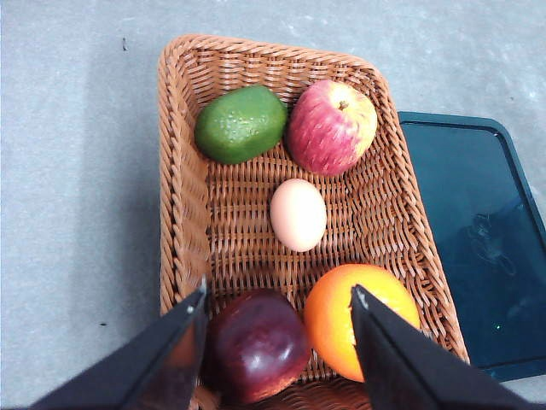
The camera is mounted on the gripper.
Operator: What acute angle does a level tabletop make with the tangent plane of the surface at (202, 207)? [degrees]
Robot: ~65 deg
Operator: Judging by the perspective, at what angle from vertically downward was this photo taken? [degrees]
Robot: ~28 deg
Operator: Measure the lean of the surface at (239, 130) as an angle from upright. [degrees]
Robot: ~54 deg
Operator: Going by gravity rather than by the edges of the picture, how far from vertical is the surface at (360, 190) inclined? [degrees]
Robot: ~28 deg
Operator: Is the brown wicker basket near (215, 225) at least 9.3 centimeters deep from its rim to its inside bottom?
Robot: no
